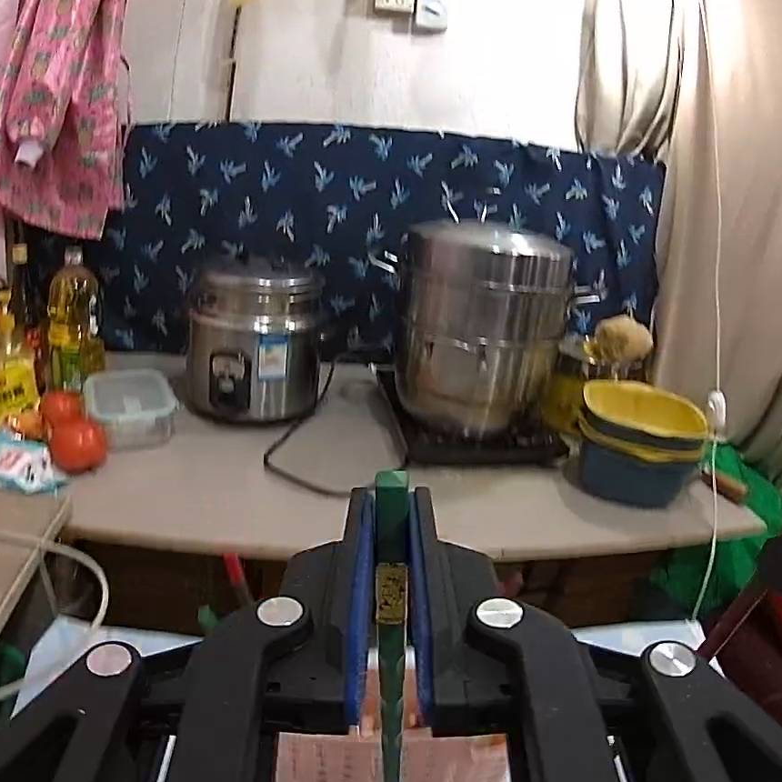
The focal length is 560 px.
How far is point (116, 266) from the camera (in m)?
1.117
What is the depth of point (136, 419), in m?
0.785
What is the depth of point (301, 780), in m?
0.318
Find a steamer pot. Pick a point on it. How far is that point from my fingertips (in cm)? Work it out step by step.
Where the fingertips would meet: pixel (389, 502), depth ≈ 13.1 cm
Steamer pot: pixel (484, 322), depth ≈ 82.3 cm
Ahead = object depth - fingertip depth = 82.3 - 13.1 = 69.2 cm
Right of the fingertips ≈ 13.9 cm
Down from the fingertips ≈ -8.6 cm
Total distance = √(ahead² + right² + down²) = √(69.2² + 13.9² + (-8.6)²) = 71.1 cm
